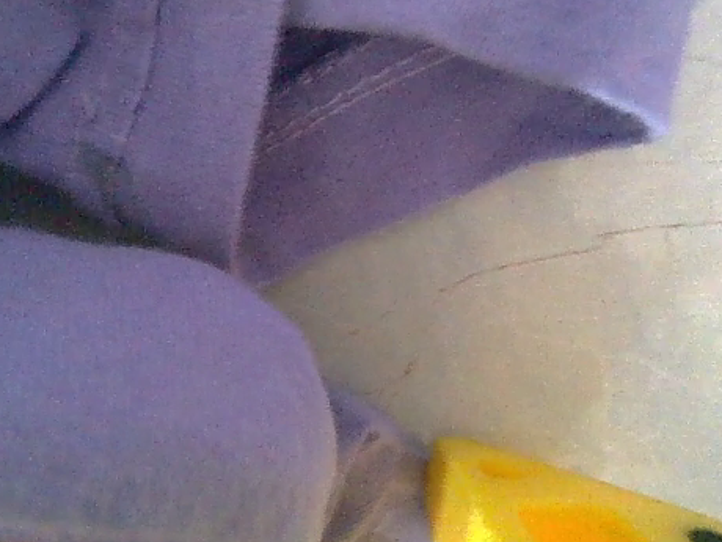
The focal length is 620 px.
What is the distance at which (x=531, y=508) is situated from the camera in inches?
2.87

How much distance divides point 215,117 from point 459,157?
1.19 inches

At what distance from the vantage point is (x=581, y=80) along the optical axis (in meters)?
0.065

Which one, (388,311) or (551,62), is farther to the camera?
(388,311)

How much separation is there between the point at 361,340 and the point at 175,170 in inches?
1.43

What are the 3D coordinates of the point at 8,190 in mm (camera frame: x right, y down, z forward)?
(-47, -11, 79)

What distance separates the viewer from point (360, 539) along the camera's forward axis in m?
0.098

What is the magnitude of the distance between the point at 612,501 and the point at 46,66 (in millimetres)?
80

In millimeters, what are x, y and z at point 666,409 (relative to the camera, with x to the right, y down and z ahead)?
(41, 18, 86)

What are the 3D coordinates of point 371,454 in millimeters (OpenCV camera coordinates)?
(1, 27, 91)

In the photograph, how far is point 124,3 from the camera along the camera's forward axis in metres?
0.062

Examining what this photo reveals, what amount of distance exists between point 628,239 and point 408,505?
5.0 centimetres

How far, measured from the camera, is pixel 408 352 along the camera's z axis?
88mm

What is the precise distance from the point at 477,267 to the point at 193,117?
0.041 metres

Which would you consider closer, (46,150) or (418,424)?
(46,150)

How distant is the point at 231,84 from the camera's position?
6.4 centimetres

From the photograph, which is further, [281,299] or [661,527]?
[281,299]

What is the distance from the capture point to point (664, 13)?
0.211ft

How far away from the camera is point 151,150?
67 mm

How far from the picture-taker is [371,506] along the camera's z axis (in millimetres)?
95
